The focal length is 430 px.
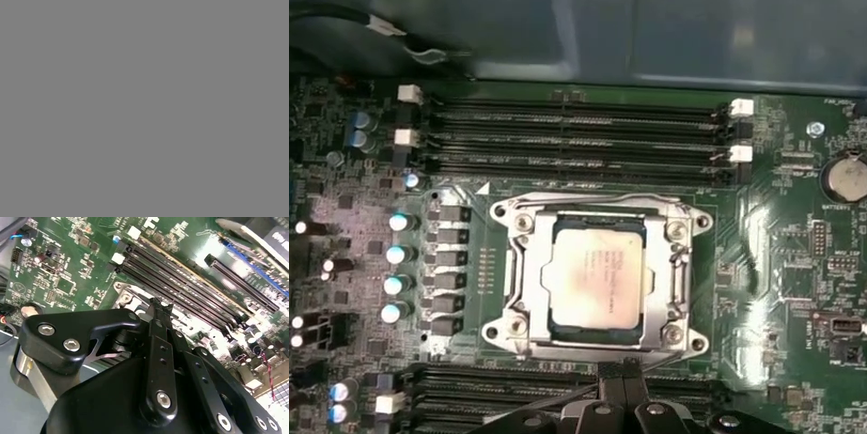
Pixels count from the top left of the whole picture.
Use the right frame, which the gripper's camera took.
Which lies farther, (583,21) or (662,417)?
(583,21)

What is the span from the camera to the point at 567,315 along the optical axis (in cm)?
18.7

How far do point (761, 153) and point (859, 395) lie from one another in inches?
4.65

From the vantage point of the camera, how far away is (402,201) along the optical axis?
20.3cm

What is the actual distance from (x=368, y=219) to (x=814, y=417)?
8.83 inches

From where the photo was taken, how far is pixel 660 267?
7.35 inches

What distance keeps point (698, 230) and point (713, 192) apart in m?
0.019

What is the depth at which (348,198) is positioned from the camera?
204mm

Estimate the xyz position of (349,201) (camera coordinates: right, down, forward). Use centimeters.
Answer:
(-10.8, -0.7, 20.4)

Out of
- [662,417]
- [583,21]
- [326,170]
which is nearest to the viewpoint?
[662,417]

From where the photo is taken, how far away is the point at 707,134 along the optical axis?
193 mm

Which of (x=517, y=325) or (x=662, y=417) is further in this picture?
(x=517, y=325)

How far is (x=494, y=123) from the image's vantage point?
0.200 metres

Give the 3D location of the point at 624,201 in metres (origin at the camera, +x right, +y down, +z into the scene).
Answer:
(0.022, -0.007, 0.194)

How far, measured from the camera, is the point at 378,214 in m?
0.203

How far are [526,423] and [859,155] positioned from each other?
178 mm

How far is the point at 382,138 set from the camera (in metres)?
0.206

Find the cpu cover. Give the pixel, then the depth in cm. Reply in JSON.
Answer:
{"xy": [522, 274], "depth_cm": 19.2}
